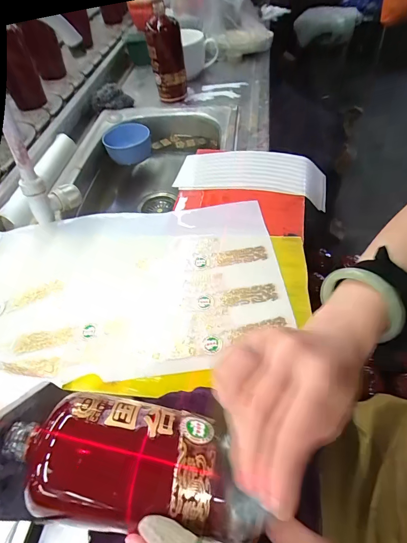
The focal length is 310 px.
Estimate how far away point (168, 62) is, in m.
0.694
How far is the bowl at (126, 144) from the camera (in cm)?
74.0
